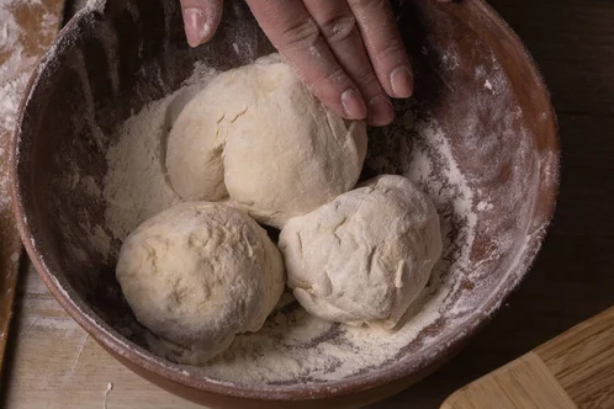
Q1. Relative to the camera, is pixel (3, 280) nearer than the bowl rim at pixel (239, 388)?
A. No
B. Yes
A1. A

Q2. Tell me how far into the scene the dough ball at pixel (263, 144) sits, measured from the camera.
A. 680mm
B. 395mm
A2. A

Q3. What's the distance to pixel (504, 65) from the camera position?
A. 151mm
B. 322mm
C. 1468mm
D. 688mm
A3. D

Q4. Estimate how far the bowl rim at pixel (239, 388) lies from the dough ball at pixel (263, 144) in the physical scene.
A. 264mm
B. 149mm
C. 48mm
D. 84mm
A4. B

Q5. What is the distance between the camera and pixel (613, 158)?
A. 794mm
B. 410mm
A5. A

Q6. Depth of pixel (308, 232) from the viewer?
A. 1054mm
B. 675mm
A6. B

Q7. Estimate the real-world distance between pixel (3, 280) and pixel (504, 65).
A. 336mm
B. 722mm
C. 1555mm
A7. A

